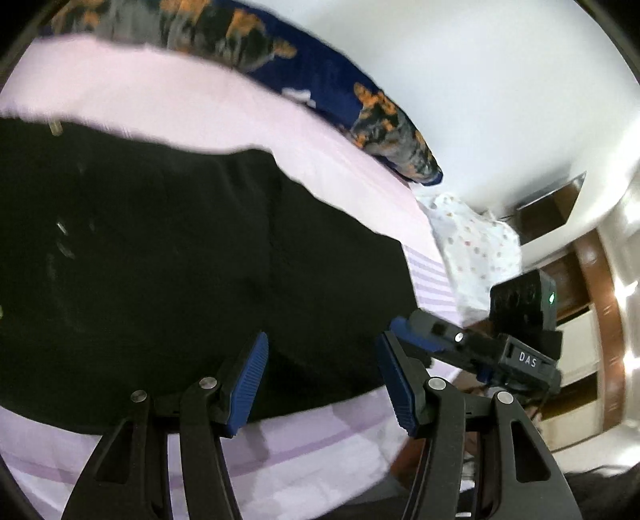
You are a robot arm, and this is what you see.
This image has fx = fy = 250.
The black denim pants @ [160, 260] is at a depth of 132mm.
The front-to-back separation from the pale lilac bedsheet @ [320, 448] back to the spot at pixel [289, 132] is 156mm.
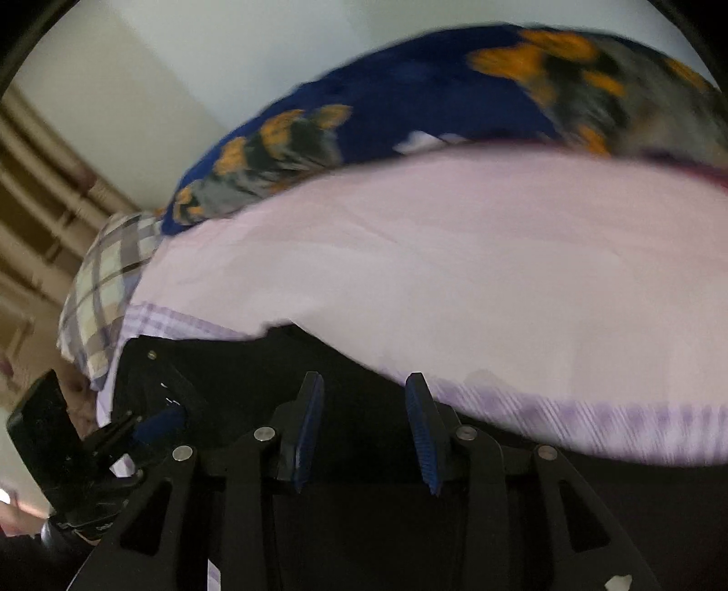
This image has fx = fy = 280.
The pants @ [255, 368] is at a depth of 209mm.
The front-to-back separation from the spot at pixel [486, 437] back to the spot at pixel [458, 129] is 139mm.
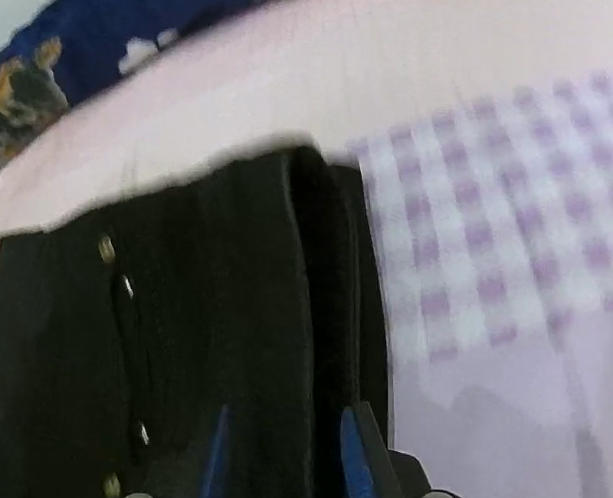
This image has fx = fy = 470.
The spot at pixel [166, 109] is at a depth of 387mm.
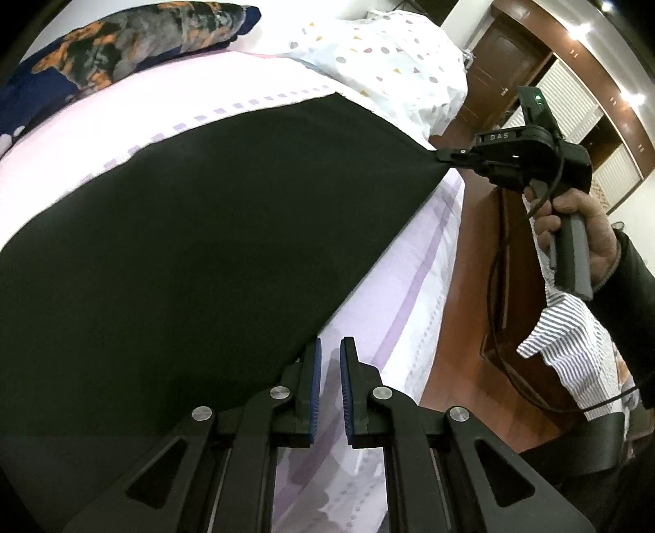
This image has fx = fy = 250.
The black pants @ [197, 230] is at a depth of 127mm.
